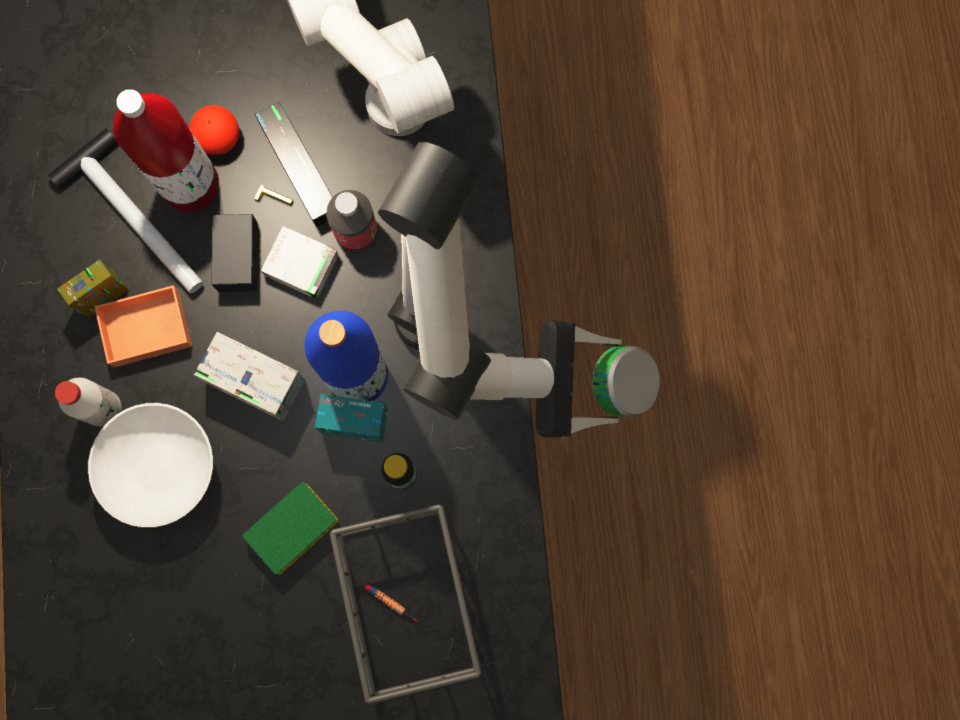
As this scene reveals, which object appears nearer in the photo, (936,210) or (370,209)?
(370,209)

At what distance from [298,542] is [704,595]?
112.3 cm

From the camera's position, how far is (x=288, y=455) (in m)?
1.678

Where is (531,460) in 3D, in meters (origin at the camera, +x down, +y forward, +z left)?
(0.144, 1.678, -0.074)

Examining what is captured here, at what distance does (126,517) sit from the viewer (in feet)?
5.313

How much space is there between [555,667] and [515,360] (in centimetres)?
54.0

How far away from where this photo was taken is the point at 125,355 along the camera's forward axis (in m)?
1.700

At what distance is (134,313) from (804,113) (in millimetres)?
1622

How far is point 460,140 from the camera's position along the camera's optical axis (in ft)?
5.785

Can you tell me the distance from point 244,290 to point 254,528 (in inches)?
13.68

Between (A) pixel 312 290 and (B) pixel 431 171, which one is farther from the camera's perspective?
(A) pixel 312 290

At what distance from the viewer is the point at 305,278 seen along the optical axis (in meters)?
1.694

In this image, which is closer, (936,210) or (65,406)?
(65,406)

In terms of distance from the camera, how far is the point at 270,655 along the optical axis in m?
1.628

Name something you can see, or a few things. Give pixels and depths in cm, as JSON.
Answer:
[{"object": "sponge", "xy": [290, 528], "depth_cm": 162.9}]

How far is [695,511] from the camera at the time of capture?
8.150ft

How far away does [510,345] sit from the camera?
67.23 inches

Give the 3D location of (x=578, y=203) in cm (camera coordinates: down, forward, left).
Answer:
(-34.7, 260.4, -21.9)
